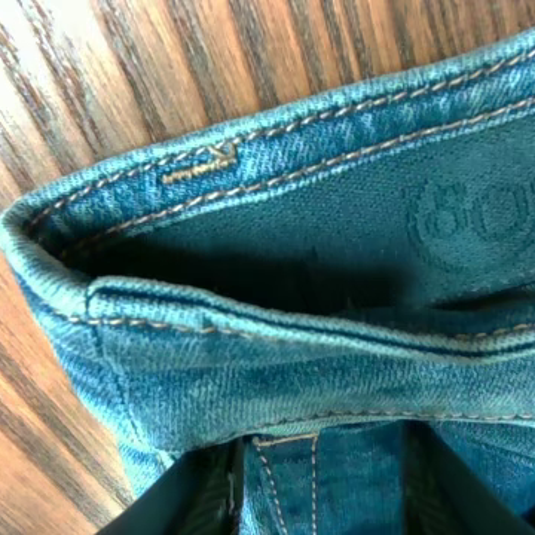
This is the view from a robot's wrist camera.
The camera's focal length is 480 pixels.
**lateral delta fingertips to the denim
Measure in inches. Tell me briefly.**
About 1.0 inches to the right.

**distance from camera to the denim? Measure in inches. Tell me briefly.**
3.1 inches, roughly.

